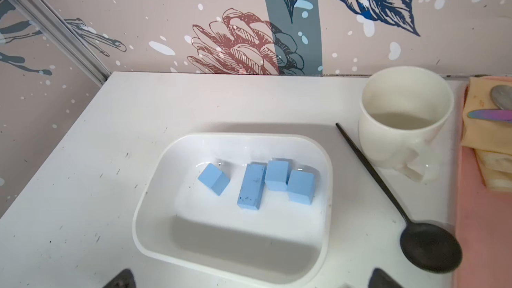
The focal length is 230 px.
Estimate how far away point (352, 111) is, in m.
0.366
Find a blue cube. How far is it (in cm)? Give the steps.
Position in the image: (301, 187)
Endpoints: (287, 183), (314, 189)
Apparent size = sqrt((314 - 287)**2 + (189 - 183)**2) = 28 px
Physical size ~ 3.4 cm
Depth = focal length * physical size / apparent size = 230 * 3.4 / 28 = 27.9 cm
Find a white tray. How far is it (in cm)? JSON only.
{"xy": [192, 229], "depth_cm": 34.2}
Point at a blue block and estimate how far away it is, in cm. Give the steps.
Position in the image: (255, 171)
Endpoints: (247, 208), (257, 164)
Apparent size = sqrt((257 - 247)**2 + (208 - 164)**2) = 45 px
Physical size ~ 6.3 cm
Depth = focal length * physical size / apparent size = 230 * 6.3 / 45 = 32.2 cm
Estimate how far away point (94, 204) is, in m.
0.427
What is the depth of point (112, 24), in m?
0.536
